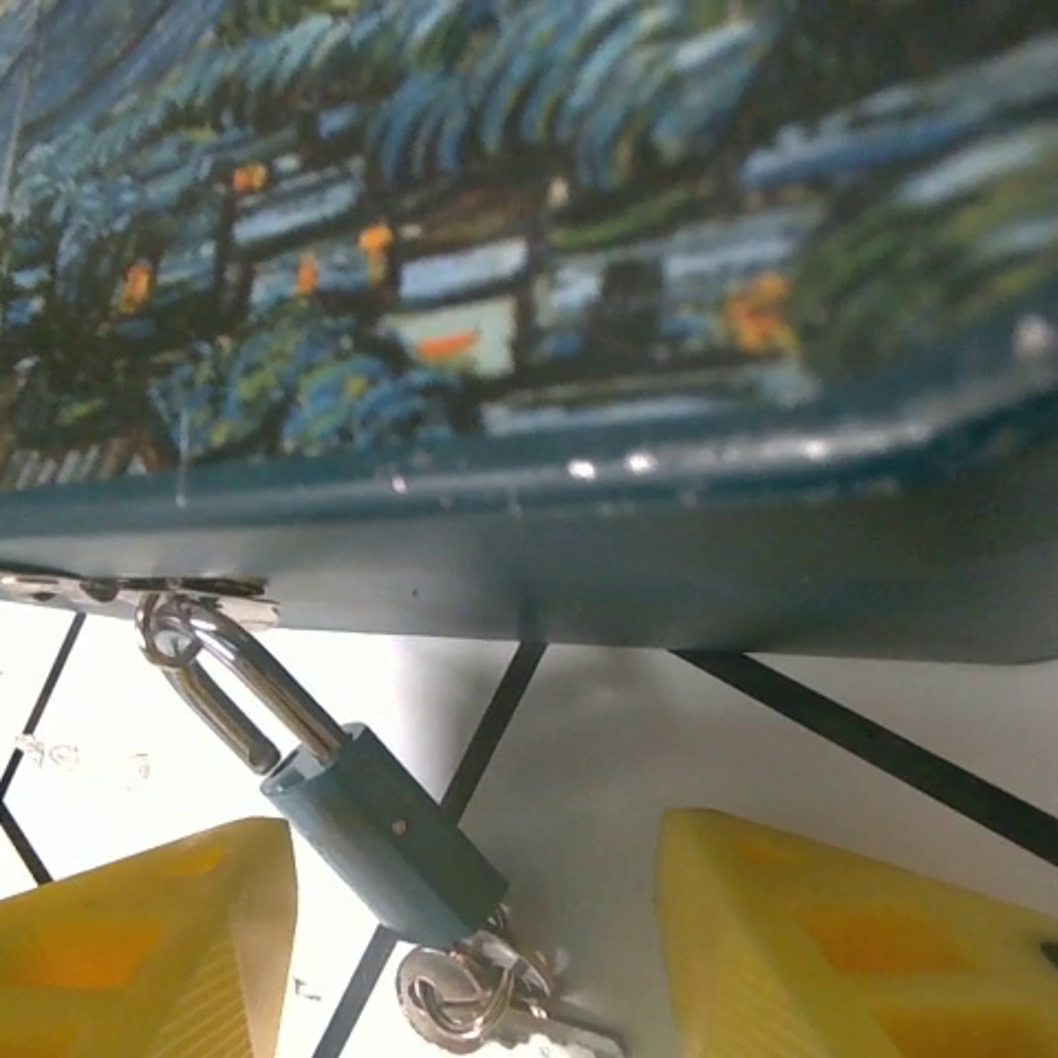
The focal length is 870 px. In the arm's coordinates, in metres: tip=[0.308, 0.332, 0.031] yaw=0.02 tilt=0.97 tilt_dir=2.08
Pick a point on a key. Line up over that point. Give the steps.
Key: pixel (512, 1019)
Going straight down, the gripper lands at: (474, 859)
Offset right in the image ≈ -0.008 m (as if seen from straight overhead; perspective puts the point's pixel right of the landing spot)
Offset up in the image ≈ -0.019 m
Image right, in the arm's axes = (cos(yaw), sin(yaw)) = (cos(0.02), sin(0.02)) = (1.000, 0.020)
Image up, in the arm's axes = (-sin(yaw), cos(yaw)) = (-0.020, 1.000)
Move = offset right × image right + offset up × image up = -0.008 × (1.000, 0.020) + (-0.019) × (-0.020, 1.000) = (-0.008, -0.019) m
Target = tip + move = (0.308, 0.332) + (-0.008, -0.019) = (0.300, 0.313) m
Distance to move = √((-0.008)² + (-0.019)²) = 0.021 m
Lined up already (within 0.02 m)? 0.021 ≥ 0.02, so no
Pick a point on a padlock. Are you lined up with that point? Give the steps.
Padlock: pixel (386, 849)
Going straight down, the gripper lands at: (474, 859)
Offset right in the image ≈ -0.005 m
Offset up in the image ≈ 0.001 m
Image right, in the arm's axes = (cos(yaw), sin(yaw)) = (cos(0.02), sin(0.02)) = (1.000, 0.020)
Image up, in the arm's axes = (-sin(yaw), cos(yaw)) = (-0.020, 1.000)
Move = offset right × image right + offset up × image up = -0.005 × (1.000, 0.020) + 0.001 × (-0.020, 1.000) = (-0.005, 0.001) m
Target = tip + move = (0.308, 0.332) + (-0.005, 0.001) = (0.303, 0.333) m
Distance to move = √((-0.005)² + 0.001²) = 0.005 m
Lined up (within 0.02 m)? 0.005 < 0.02, so yes
